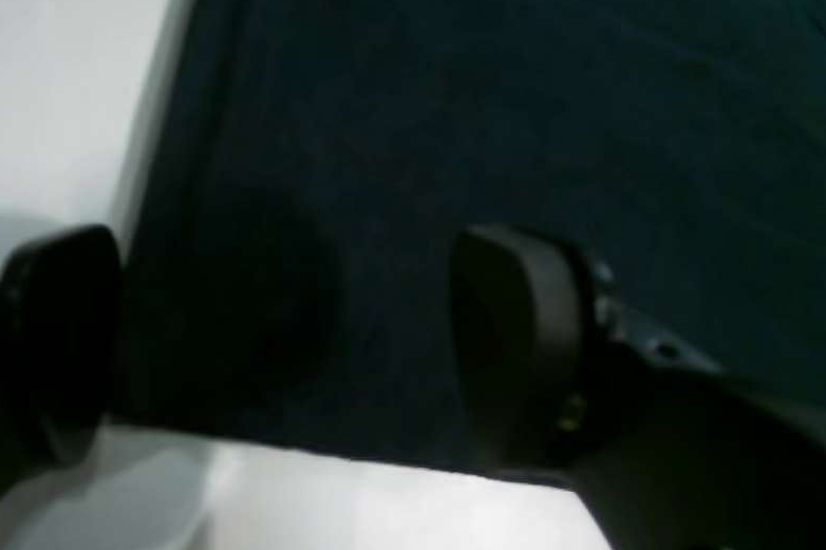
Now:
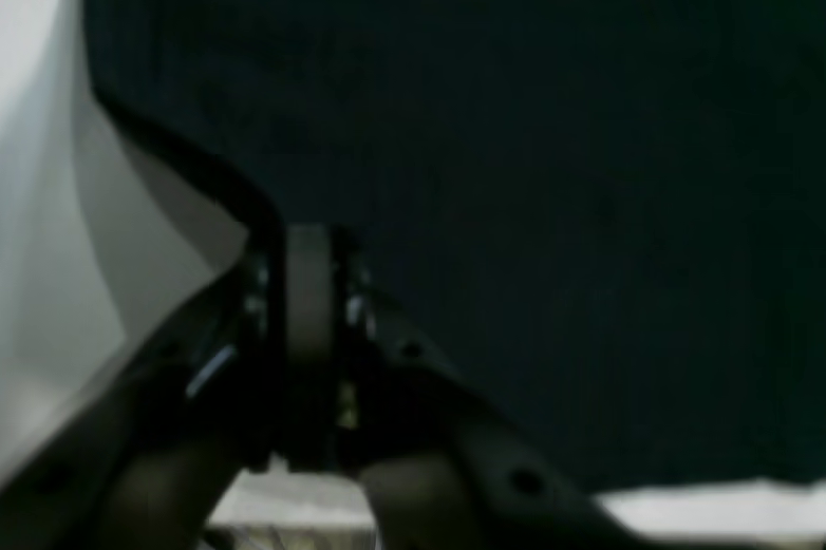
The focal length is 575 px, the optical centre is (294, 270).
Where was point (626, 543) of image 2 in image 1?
on the gripper
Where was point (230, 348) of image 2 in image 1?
on the gripper
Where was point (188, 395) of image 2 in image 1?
on the gripper
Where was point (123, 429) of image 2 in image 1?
on the gripper
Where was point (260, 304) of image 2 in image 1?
on the gripper
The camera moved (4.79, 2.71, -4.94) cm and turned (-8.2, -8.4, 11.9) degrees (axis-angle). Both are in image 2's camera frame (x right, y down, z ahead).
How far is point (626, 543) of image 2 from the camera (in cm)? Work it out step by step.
In image 1: it moves with the camera, so can't triangulate
Depth ≈ 5.6 cm
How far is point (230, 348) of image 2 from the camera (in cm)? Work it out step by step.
In image 1: it moves with the camera, so can't triangulate
Depth ≈ 8.7 cm
